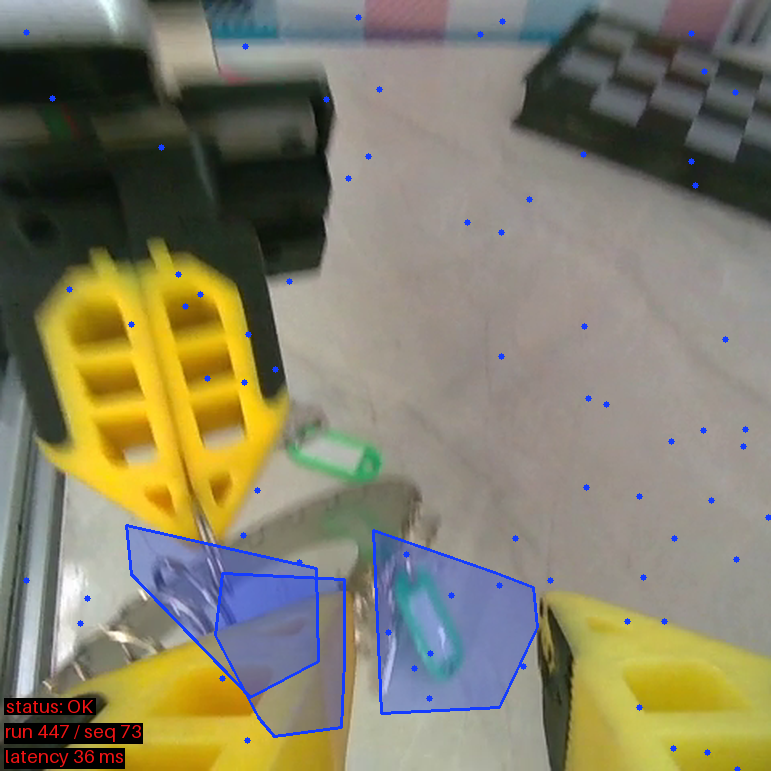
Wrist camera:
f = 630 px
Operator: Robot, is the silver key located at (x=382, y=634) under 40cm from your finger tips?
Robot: yes
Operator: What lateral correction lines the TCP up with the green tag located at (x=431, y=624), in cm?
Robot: left: 0.4cm
